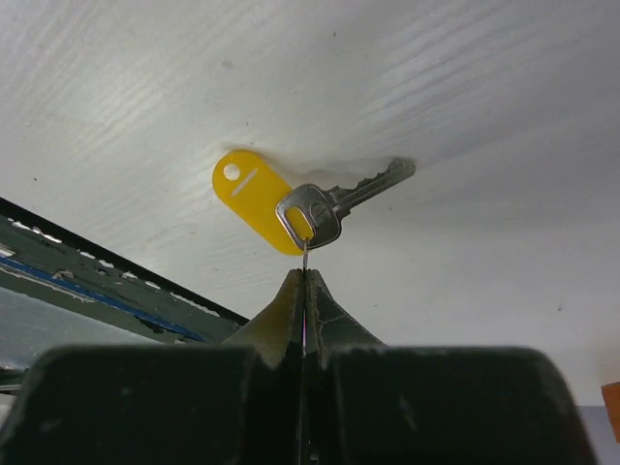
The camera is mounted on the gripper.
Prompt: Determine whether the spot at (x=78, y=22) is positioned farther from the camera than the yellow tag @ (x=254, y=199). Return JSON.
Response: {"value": false}

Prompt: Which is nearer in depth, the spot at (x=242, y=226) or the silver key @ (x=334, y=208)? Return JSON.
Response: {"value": "silver key @ (x=334, y=208)"}

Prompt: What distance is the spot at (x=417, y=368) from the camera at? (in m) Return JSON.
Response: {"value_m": 0.032}

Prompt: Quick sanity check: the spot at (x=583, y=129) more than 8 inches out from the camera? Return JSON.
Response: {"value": false}

